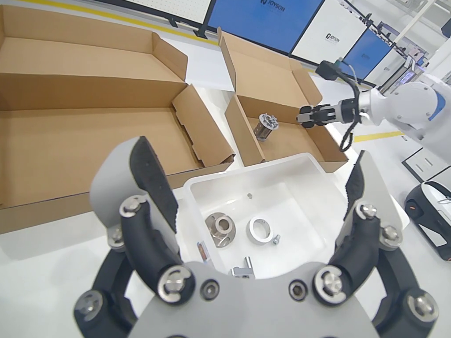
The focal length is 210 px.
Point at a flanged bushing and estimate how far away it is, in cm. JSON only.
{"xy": [220, 226], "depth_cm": 35.7}
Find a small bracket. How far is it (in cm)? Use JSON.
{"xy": [243, 268], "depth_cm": 32.1}
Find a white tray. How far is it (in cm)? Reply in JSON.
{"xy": [276, 168], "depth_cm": 41.7}
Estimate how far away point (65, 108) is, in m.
0.361
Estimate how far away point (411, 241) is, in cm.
157.1
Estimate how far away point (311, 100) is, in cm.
72.4
